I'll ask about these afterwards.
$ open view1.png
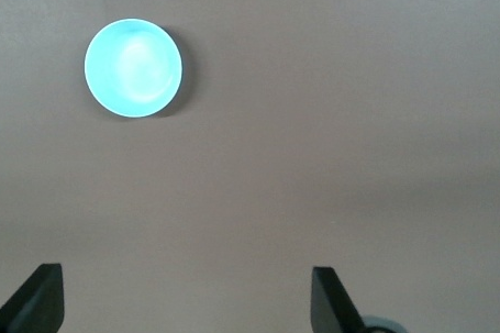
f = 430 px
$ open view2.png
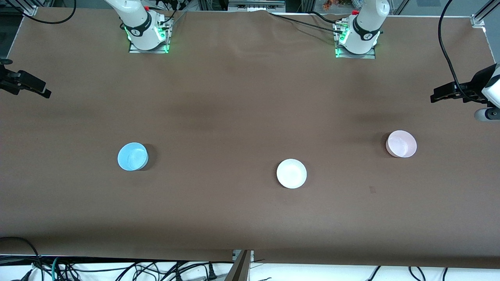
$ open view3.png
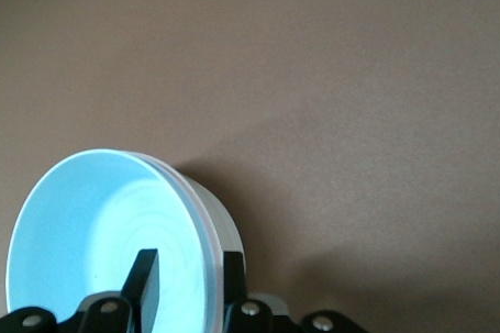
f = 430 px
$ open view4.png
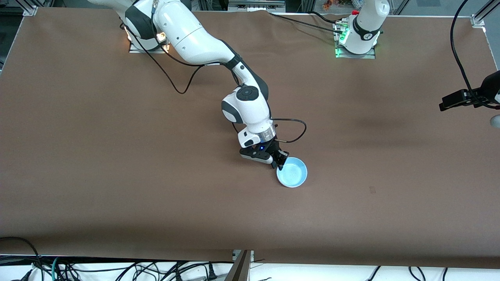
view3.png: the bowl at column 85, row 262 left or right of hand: Left.
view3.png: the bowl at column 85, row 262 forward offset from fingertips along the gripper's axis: 7.4 cm.
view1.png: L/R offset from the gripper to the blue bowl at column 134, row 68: Left 9.7 cm.
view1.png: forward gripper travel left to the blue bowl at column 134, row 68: 40.9 cm.
